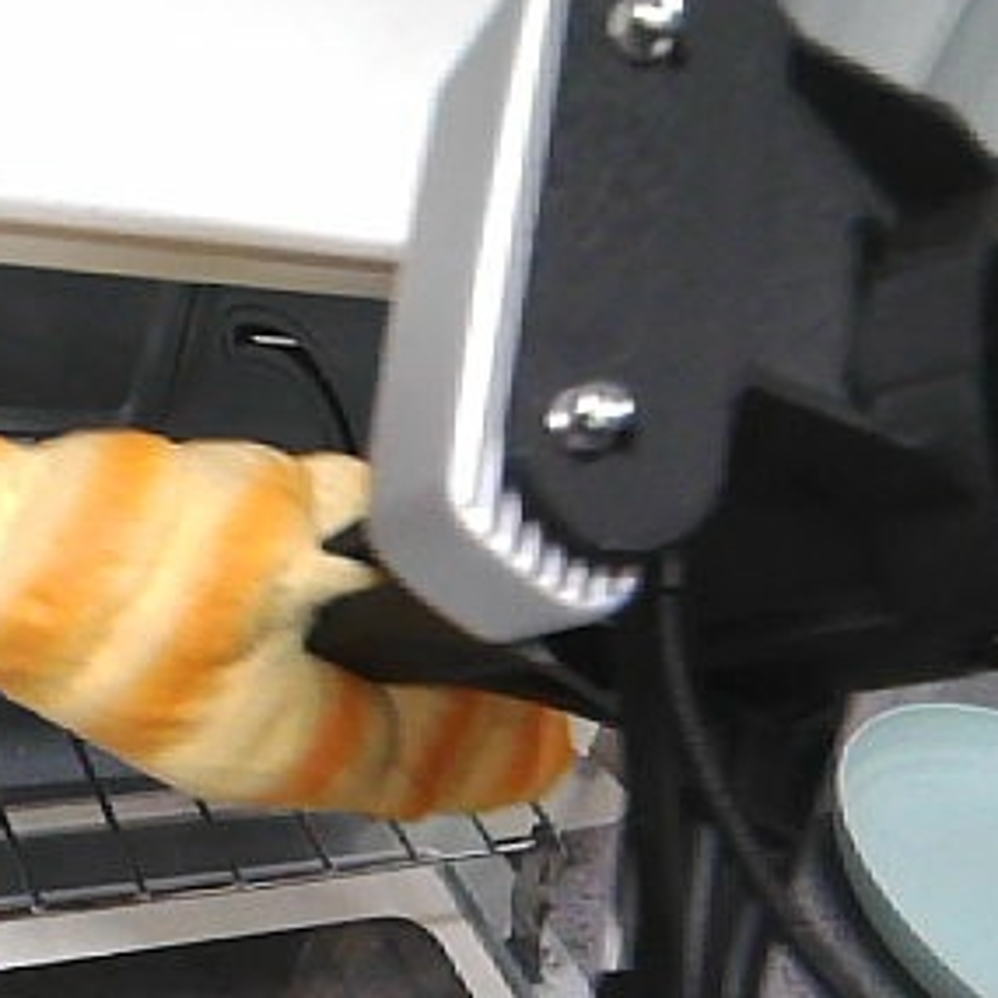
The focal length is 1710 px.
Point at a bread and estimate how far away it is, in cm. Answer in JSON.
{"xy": [131, 583], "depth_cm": 28.7}
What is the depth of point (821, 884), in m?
0.55
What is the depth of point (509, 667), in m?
0.28
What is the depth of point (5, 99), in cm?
31.1
